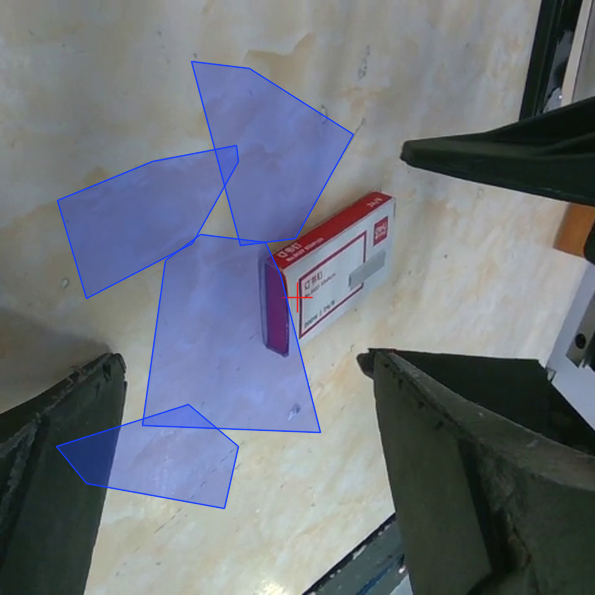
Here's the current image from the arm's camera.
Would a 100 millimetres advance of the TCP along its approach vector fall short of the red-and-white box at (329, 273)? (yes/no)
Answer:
No.
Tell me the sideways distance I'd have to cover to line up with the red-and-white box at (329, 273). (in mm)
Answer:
Right by 30 millimetres.
